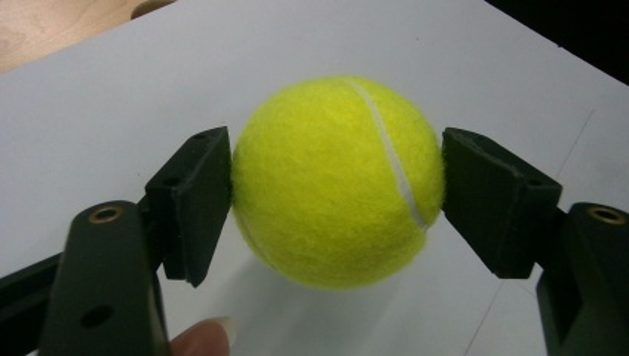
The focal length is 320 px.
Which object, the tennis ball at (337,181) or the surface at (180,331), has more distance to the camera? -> surface at (180,331)
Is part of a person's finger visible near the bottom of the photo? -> Yes, a fingertip can be seen near the bottom.
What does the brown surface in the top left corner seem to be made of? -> Wood or a wood-look material
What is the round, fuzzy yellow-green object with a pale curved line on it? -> It is a tennis ball.
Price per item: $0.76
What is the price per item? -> The price per item is $0.76.
